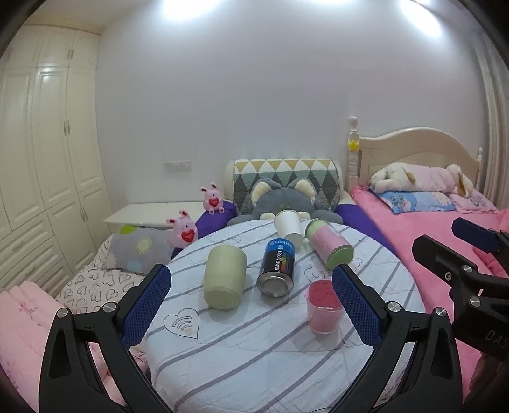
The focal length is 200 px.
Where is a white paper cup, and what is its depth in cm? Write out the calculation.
Pixel: (289, 227)
Edges: (277, 232), (301, 227)
Apparent span = sqrt((301 - 277)^2 + (232 - 227)^2) = 25 px
Actual span: about 6.0 cm
Depth = focal length * actual span / apparent span = 200 * 6.0 / 25 = 48.0 cm
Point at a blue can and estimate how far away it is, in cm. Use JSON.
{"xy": [277, 267], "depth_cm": 31.8}
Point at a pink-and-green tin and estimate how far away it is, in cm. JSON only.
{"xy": [329, 246], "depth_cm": 36.5}
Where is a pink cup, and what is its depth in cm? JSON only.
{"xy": [324, 307], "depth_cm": 23.5}
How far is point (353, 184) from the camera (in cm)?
123.0
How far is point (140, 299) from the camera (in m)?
0.073
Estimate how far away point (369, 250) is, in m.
0.411
